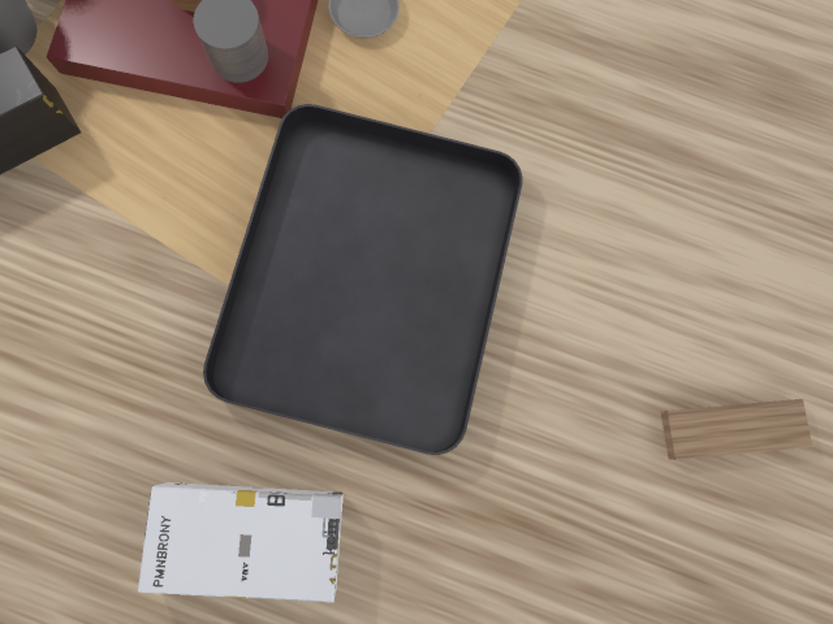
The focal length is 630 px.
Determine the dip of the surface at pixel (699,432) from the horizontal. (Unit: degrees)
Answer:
0
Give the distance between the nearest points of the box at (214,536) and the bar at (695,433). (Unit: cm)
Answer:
21.3
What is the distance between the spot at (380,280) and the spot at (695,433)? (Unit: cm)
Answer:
22.8
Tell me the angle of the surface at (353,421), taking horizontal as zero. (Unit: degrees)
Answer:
0
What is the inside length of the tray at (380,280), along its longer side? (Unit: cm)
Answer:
20.4
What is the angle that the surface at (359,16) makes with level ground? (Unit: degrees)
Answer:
0
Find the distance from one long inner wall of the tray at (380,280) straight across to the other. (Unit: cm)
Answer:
16.5
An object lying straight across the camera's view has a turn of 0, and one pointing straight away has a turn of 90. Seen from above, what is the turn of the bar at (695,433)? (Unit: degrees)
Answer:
5
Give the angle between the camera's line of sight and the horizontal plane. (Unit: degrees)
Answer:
79
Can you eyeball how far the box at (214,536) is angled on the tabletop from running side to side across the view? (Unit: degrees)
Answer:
3
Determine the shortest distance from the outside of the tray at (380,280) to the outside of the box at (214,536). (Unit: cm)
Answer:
3.6
